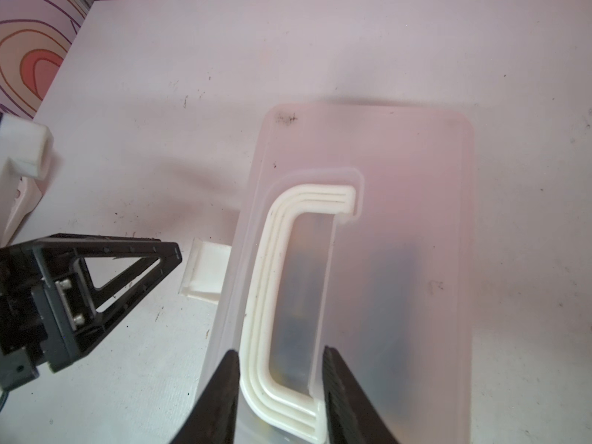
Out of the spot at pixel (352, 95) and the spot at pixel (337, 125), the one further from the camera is the spot at pixel (352, 95).
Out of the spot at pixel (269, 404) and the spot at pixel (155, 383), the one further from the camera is the spot at pixel (155, 383).
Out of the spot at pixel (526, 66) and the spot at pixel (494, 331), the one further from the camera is the spot at pixel (526, 66).
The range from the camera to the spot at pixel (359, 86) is 33.1cm.
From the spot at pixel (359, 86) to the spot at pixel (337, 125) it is 19.8cm.
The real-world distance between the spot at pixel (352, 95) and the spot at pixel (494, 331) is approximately 28.3cm.
